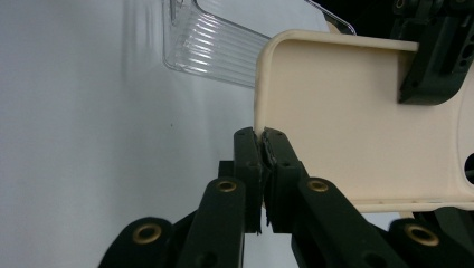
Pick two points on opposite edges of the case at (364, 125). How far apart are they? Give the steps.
Real size ≈ 8.3 cm
Edge pixels: (364, 38), (364, 211)
Apparent size = 211 - 38 = 173 px
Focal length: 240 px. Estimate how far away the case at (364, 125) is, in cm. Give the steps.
Depth = focal length * real size / apparent size = 240 * 8.3 / 173 = 11.5 cm
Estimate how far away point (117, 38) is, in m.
0.214
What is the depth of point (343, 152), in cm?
12.4
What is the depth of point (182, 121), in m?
0.218
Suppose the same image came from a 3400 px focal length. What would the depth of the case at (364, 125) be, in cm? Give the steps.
Depth = focal length * real size / apparent size = 3400 * 8.3 / 173 = 163.1 cm
